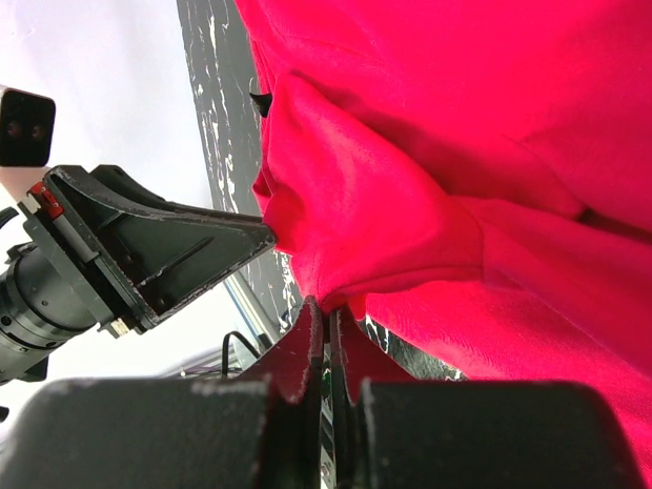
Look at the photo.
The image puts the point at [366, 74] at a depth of 16.8 cm.
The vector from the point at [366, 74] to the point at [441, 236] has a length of 8.1 cm.
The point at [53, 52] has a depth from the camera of 43.3 cm.
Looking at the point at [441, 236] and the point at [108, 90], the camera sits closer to the point at [441, 236].
